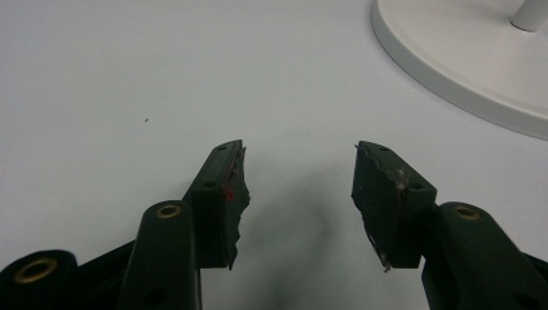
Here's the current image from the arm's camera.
Q1. Of the surface at column 104, row 203 and the surface at column 198, row 18, which one is farther from the camera?
A1. surface at column 198, row 18

Q2. Let me know the depth of the surface at column 1, row 132. Give it in inches. Leave out the unit.
A2. 5

Q3. Say which is more distant from the camera: the surface at column 411, row 200 or the surface at column 78, row 154.
A3. surface at column 78, row 154

Q4. Depth to the surface at column 94, row 25, please. Give it in inches. Leave out the unit.
A4. 8

Q5. Distance of the surface at column 405, row 21 from the lens? Give it in inches. Leave out the unit.
A5. 8

Q6. What distance separates the surface at column 94, row 25 from the surface at column 104, row 203? Give it in inches. Leave out the unit.
A6. 6

